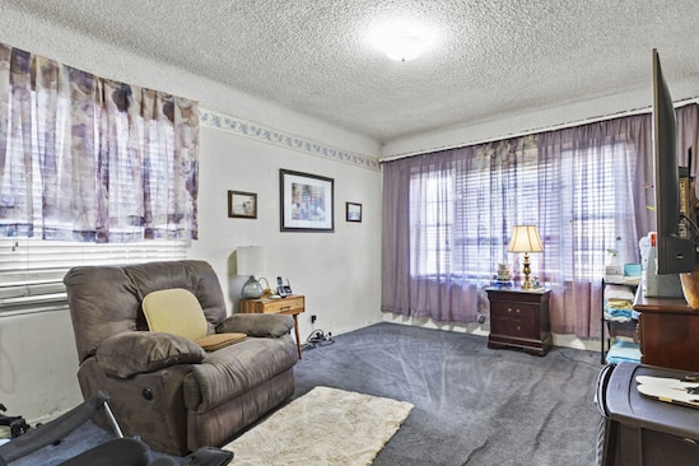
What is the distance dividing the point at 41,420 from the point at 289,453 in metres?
1.69

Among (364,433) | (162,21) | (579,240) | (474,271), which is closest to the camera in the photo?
(364,433)

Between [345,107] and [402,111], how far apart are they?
63cm

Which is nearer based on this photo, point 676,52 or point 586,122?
point 676,52

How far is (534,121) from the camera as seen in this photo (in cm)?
407

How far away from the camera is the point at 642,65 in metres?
3.01

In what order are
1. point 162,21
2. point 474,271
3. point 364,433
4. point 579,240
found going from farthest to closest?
point 474,271 → point 579,240 → point 162,21 → point 364,433

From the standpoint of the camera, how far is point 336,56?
2979mm

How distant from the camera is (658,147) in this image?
1.05m

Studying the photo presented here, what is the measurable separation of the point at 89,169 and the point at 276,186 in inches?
65.5

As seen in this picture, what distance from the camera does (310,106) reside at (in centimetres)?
408

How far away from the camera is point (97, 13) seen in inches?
98.2

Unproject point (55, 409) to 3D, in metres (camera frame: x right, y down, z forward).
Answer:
(-1.90, 1.15, 2.55)

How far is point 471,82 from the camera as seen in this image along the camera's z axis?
11.1 ft

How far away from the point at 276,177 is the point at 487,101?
228cm

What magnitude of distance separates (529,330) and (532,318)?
0.13 meters

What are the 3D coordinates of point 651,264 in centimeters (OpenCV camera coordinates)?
(128, 13, 154)

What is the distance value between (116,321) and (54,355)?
0.66 metres

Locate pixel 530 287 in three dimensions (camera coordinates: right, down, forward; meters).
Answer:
(1.87, 0.56, 3.79)

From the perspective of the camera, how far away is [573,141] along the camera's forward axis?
377 cm

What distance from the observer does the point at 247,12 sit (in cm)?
243

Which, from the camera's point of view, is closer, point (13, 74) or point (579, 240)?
point (13, 74)
